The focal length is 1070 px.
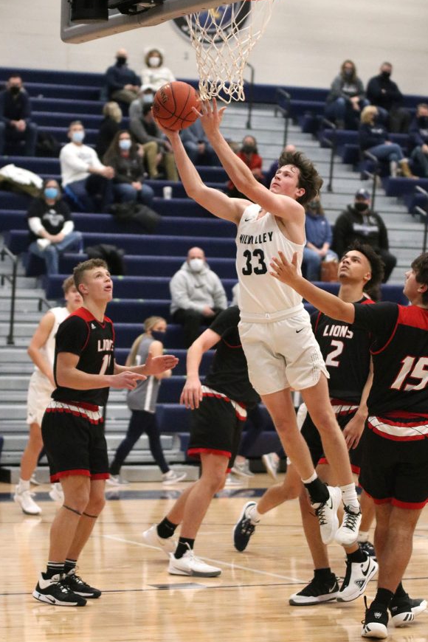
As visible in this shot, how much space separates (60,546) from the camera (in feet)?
18.8

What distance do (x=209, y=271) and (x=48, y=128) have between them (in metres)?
4.68

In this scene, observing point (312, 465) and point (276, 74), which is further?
point (276, 74)

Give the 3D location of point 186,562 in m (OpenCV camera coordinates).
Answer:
(-0.17, 1.51, 6.65)

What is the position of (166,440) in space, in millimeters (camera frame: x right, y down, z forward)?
(-529, 1324, 11865)

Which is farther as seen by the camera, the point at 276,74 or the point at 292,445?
the point at 276,74

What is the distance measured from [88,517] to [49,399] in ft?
11.4

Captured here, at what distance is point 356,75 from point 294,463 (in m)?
13.6

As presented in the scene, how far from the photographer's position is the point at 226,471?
22.6 ft

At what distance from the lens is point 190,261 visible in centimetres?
1264

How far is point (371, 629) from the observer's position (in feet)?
16.9

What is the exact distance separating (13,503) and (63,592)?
3.83 metres

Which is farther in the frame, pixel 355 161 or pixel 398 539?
pixel 355 161

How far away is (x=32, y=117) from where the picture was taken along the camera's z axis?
16.3 metres

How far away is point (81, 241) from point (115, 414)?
2.38m

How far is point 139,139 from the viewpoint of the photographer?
1514 centimetres

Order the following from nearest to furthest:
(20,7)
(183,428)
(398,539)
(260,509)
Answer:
(398,539) → (260,509) → (183,428) → (20,7)

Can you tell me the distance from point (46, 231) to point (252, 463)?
3737mm

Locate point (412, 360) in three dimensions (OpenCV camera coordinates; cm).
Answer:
(97, 19, 521)

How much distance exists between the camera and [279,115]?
1887 cm

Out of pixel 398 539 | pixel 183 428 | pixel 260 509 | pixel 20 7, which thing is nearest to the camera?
pixel 398 539

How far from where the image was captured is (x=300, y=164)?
5.92 m

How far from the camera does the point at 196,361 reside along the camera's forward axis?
6648 millimetres
